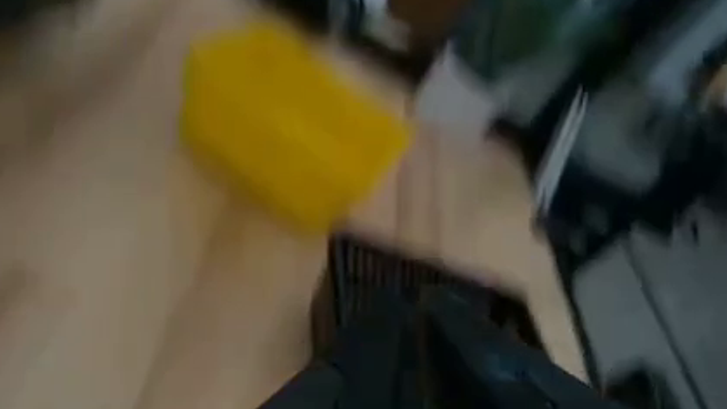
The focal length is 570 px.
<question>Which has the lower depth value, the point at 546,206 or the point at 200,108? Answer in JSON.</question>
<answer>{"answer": "point at 200,108"}</answer>
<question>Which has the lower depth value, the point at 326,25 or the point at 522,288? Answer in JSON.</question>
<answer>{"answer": "point at 522,288"}</answer>
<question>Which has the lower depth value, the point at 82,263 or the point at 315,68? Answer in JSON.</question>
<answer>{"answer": "point at 82,263"}</answer>
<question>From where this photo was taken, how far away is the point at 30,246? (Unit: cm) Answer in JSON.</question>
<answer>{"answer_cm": 29.6}</answer>
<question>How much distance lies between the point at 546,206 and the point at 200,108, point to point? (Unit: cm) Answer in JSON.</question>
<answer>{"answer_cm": 49.7}</answer>
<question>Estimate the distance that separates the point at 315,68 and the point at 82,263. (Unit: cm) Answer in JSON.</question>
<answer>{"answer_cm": 23.6}</answer>
